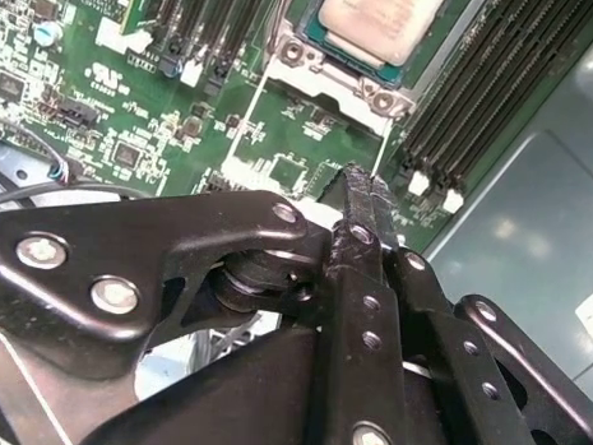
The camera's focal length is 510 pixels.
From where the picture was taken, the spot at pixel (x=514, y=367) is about 4.1 inches away.
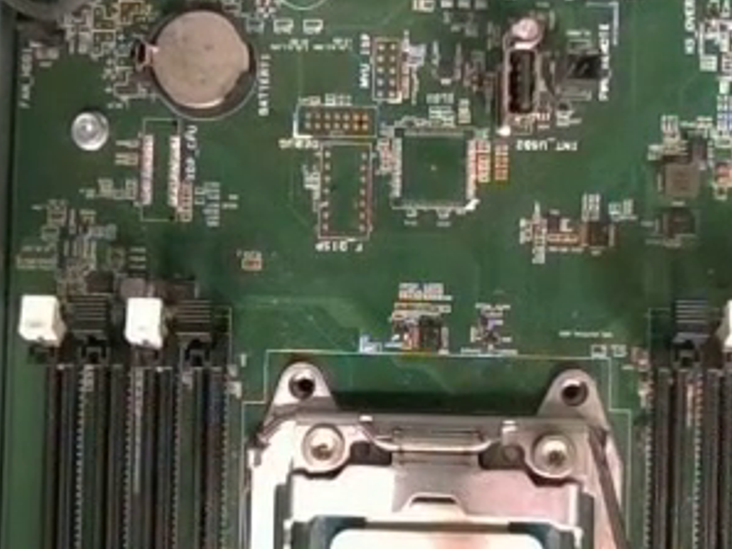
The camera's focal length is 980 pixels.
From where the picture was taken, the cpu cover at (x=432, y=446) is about 7.7 inches away.
